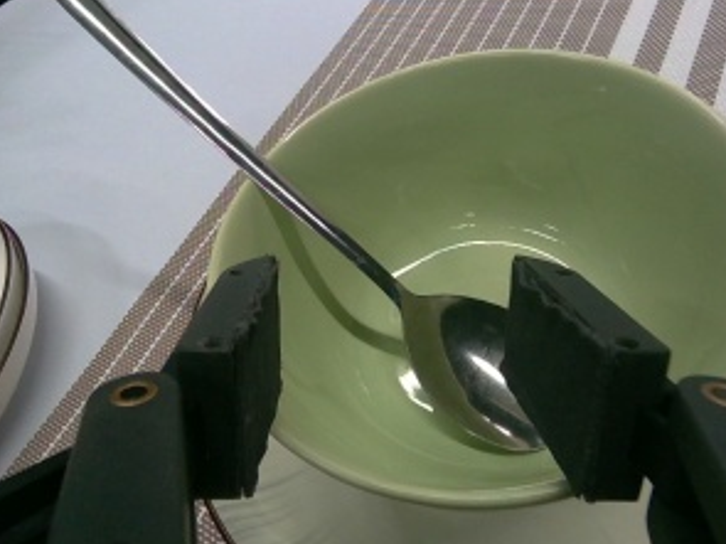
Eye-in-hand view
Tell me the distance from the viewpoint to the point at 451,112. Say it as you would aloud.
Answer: sixteen centimetres
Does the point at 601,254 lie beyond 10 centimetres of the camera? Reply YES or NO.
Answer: YES
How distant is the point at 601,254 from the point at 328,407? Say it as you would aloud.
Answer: nine centimetres
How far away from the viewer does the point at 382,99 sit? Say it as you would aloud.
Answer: sixteen centimetres
